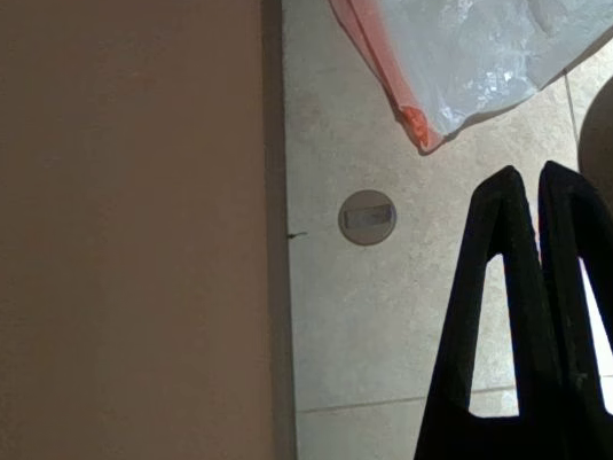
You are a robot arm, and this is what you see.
What distance separates the surface at (x=167, y=30) from the camera in meters? Tell me briefly. The surface at (x=167, y=30) sits about 0.527m away.
how far away is the surface at (x=55, y=112) from the camera in this shot
(Unit: meters) Tell me briefly. About 0.362m.
I'm wondering how far the surface at (x=201, y=436) is from the surface at (x=372, y=281). (Unit: meters) Tell me briefly. The distance is about 0.315m.
I need to know if the surface at (x=201, y=436) is closer than 0.35m to the camera. True or false? False.
